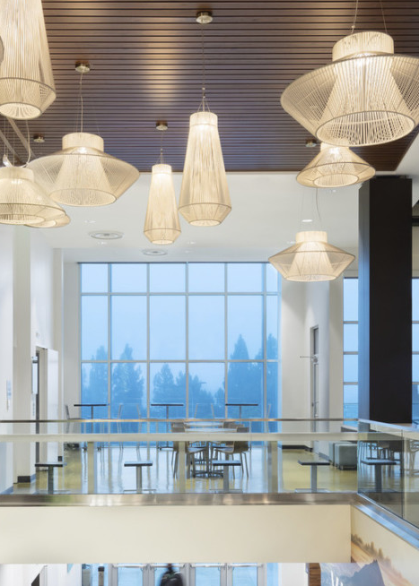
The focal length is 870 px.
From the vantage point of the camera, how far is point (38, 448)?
1091 centimetres

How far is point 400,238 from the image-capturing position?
9.63 meters

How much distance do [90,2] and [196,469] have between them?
5.63 meters

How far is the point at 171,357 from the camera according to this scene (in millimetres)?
20352

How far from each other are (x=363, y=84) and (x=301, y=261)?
381 cm

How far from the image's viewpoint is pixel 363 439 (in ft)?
30.1

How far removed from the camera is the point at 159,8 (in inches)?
235

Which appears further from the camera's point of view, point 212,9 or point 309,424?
point 309,424

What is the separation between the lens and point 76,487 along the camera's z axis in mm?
9886

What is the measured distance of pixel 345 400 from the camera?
56.6 feet

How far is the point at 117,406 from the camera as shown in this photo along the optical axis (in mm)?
19824

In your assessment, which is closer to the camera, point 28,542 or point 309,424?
point 28,542

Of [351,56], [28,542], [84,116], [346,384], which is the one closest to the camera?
[351,56]

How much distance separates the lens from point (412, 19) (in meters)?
6.22

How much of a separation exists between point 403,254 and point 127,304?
11.4 metres

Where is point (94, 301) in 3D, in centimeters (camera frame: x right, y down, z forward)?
(-267, 23, 2012)

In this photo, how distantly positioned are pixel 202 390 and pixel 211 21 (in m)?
14.8

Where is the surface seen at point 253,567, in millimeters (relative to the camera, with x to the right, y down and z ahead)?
(1015, 6323, 19342)

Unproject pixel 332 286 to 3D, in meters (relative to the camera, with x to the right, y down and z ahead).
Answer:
(2.25, -0.08, 16.10)

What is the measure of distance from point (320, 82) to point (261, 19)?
7.94 feet

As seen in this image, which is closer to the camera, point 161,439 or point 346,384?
point 161,439

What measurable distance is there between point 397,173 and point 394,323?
63.2 inches

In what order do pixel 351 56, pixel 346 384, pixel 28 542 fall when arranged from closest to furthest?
pixel 351 56, pixel 28 542, pixel 346 384
